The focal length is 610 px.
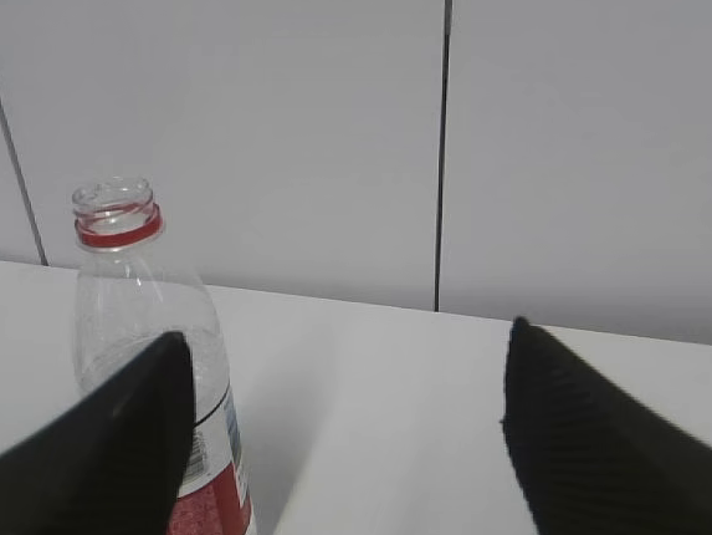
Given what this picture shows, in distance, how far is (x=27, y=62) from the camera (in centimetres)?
52.4

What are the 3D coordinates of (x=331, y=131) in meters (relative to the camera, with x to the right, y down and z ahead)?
(-0.020, -0.110, 0.488)

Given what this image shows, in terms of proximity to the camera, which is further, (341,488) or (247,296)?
(247,296)

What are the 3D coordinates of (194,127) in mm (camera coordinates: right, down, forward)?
(-138, -119, 516)

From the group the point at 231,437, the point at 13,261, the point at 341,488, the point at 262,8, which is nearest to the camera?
the point at 231,437

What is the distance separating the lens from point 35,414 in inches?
17.75

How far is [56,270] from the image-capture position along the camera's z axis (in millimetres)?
626

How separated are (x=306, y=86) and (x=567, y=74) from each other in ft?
0.634

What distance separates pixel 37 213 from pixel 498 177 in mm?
451

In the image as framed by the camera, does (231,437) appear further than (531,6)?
No

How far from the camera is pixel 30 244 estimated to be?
2.083ft

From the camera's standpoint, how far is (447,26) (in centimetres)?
42.4

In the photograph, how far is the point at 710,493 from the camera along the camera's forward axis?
0.227ft

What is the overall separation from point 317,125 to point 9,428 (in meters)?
0.317

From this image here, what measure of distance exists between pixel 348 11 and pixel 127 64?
0.644 feet

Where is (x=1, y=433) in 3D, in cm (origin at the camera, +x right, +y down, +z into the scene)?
(-24.9, 11.6, 43.6)

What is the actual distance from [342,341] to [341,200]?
0.119m

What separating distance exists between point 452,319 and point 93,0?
15.42 inches

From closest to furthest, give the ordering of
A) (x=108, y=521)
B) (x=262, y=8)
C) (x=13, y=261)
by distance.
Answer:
(x=108, y=521) → (x=262, y=8) → (x=13, y=261)

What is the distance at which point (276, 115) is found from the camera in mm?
492

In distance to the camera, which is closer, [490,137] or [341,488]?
[341,488]

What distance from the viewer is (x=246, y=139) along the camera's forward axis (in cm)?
51.1

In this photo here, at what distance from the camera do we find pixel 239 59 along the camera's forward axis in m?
0.474
